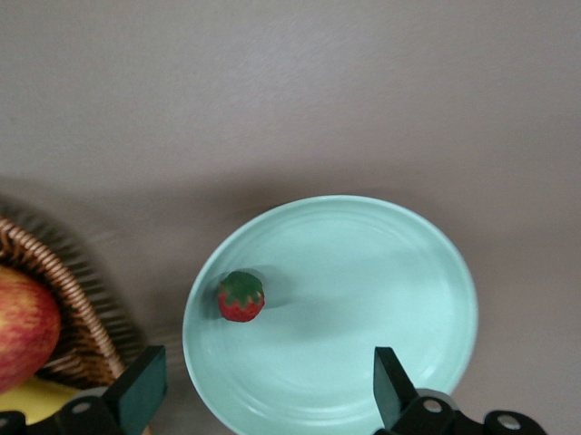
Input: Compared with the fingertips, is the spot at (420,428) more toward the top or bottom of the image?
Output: The spot at (420,428) is nearer the bottom of the image than the fingertips.
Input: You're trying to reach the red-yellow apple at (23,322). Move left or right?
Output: It's left for the red-yellow apple at (23,322).
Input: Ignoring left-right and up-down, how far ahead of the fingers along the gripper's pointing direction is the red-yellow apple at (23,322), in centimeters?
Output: About 2.4cm.
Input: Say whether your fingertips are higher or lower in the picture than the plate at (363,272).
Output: The fingertips are lower in the picture.
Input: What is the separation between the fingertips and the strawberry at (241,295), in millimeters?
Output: approx 62mm
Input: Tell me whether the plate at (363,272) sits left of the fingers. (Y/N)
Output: N
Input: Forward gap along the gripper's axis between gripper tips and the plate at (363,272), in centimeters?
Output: 8.8cm in the pointing direction.
